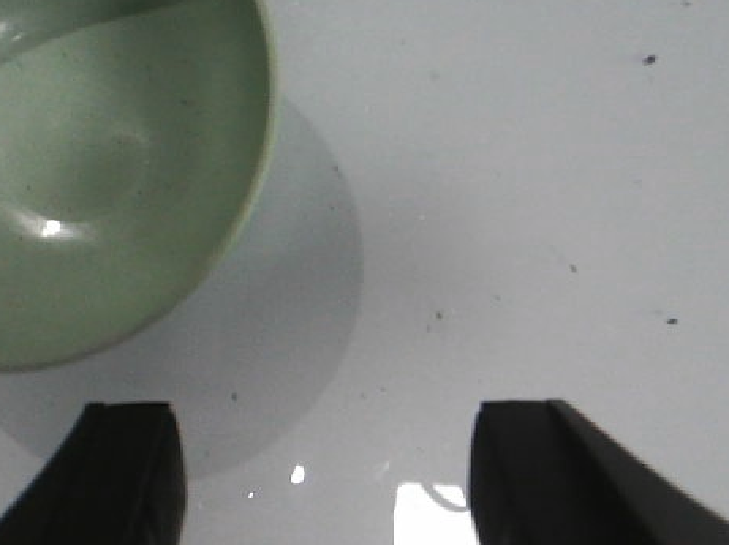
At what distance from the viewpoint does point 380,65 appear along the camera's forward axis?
25.6 centimetres

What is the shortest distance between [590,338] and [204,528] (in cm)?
13.5

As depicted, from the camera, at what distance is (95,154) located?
0.817ft

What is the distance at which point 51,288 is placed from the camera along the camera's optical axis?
23.1 centimetres

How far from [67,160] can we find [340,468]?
5.23 inches

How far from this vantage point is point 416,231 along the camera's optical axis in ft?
0.829

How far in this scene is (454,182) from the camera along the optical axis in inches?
10.01

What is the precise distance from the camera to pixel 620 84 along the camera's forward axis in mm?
260

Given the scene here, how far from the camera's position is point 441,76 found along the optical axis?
257 mm

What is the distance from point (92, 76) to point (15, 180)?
43mm

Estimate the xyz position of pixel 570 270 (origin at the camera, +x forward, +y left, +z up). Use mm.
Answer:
(254, -65, 1)

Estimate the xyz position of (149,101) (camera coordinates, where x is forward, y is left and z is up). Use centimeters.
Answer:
(24.9, 7.0, 5.6)

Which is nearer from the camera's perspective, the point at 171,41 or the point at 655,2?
the point at 171,41

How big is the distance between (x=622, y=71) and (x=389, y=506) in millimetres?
158

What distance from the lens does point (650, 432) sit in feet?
0.826

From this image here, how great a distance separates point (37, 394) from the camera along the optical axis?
243mm

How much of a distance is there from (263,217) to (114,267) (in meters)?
0.050

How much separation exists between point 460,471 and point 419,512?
0.018m

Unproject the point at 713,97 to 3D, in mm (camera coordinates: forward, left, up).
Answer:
(261, -112, 57)
